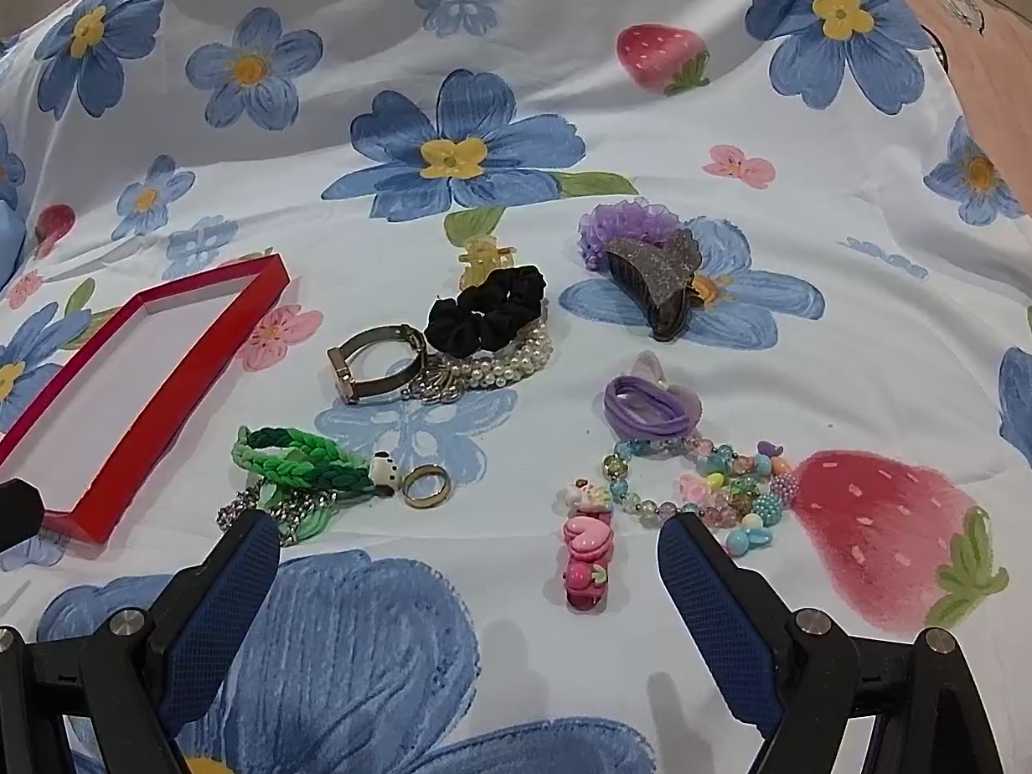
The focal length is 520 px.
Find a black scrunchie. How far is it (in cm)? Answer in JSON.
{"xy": [488, 313], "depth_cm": 28.6}
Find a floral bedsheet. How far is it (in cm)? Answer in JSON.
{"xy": [358, 112], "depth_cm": 56.2}
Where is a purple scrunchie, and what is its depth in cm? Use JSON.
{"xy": [674, 415], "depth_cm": 22.7}
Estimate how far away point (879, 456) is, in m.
0.189
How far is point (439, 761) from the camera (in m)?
0.129
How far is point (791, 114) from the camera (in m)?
0.440
